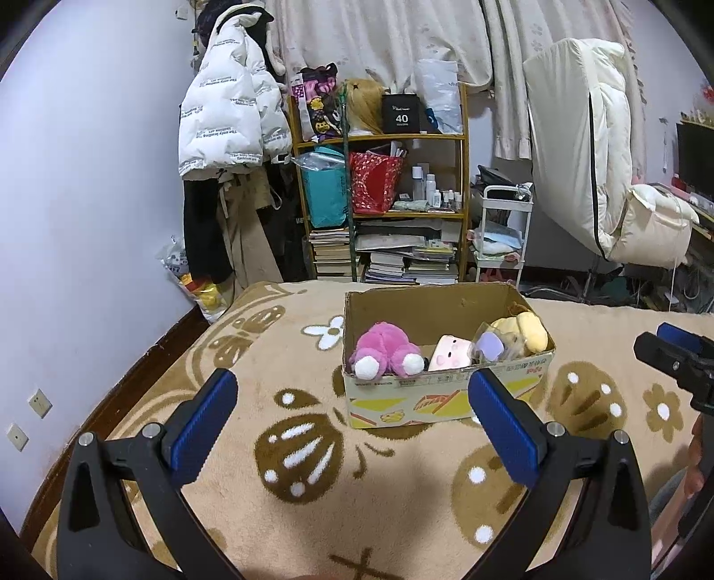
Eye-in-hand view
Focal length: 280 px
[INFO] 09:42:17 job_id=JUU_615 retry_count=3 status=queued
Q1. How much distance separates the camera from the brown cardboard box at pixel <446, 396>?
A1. 27.0 centimeters

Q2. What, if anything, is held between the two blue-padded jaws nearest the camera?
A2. The jaws are open and hold nothing.

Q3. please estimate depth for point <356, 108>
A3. 91.0 centimeters

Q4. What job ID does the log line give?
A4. The job ID is JUU_615.

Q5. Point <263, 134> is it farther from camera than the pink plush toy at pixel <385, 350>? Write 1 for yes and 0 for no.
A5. 1

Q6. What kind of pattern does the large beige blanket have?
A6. It has brown and white floral and leaf-like shapes.

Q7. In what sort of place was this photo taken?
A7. A cluttered room in a home

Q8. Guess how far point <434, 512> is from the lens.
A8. 20.6 centimeters

